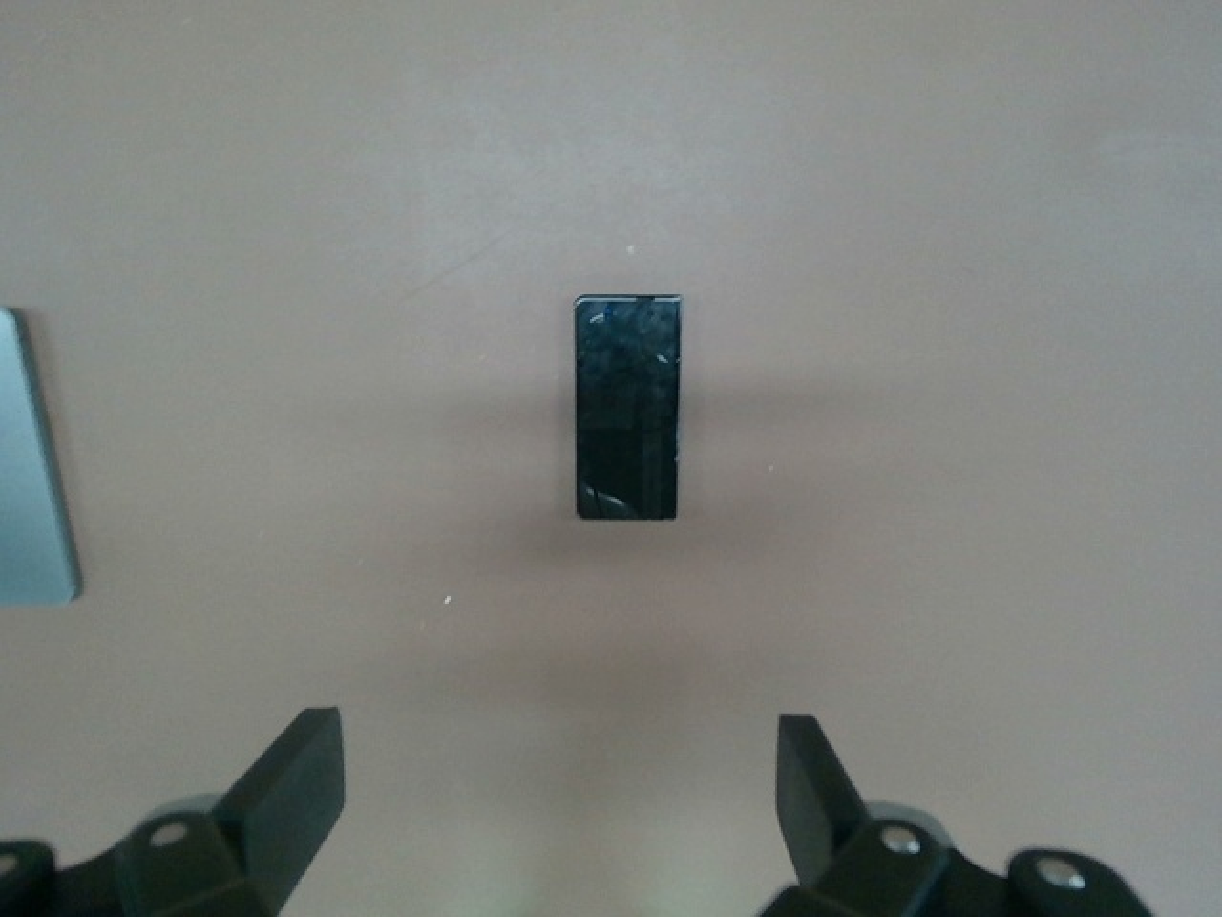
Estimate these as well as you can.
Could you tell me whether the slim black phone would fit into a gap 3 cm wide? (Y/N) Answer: N
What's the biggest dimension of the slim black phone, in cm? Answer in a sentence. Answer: My estimate is 15.5 cm.
